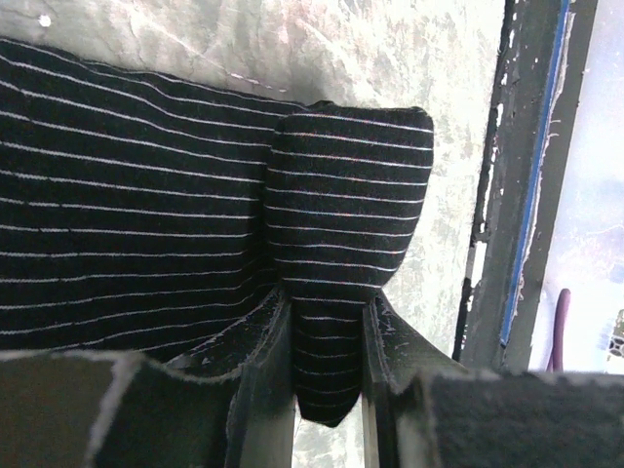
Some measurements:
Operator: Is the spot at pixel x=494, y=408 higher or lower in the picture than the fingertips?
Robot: Lower
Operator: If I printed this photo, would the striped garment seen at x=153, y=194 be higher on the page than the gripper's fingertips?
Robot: Yes
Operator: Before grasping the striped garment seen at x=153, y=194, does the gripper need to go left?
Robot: Yes
